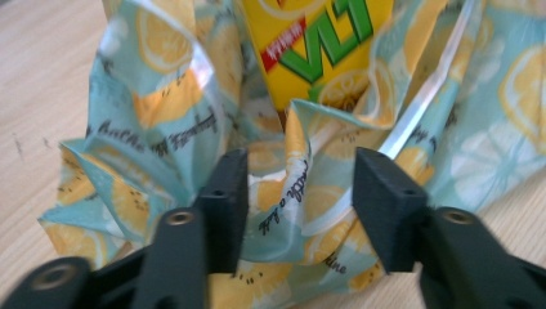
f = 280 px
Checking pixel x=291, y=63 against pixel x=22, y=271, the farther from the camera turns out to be pixel x=22, y=271.
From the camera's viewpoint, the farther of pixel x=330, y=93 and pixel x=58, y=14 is pixel x=58, y=14.
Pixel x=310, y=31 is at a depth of 12.4cm.
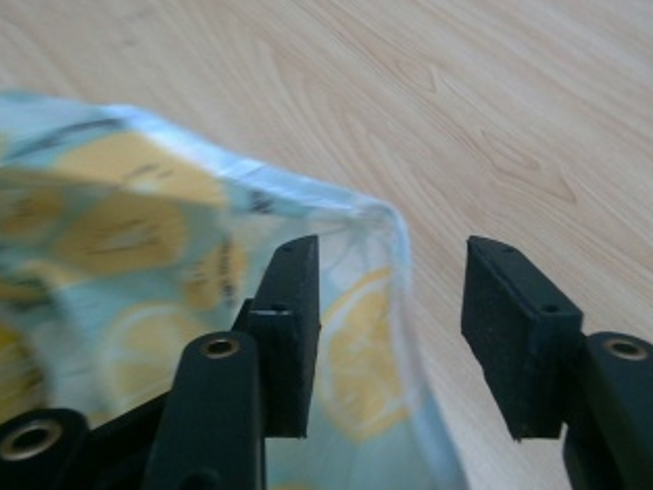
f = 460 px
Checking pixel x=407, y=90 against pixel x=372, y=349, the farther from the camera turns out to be pixel x=407, y=90.
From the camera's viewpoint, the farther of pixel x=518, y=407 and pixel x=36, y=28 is pixel x=36, y=28.
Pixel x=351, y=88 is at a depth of 26.0cm.
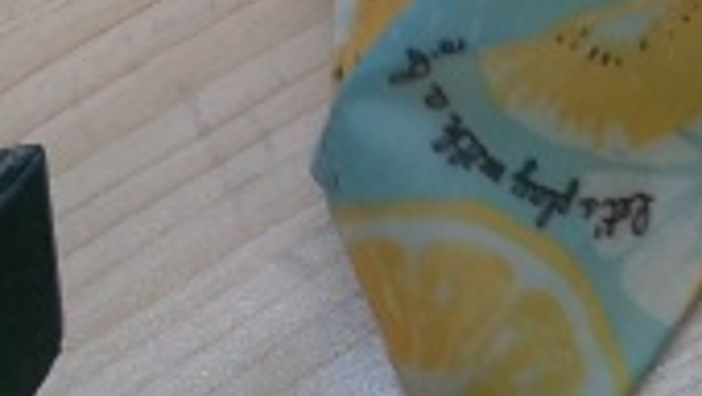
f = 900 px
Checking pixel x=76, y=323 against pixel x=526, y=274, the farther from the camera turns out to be pixel x=76, y=323.
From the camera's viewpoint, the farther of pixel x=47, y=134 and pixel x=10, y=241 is pixel x=47, y=134.
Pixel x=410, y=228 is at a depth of 11.5cm.
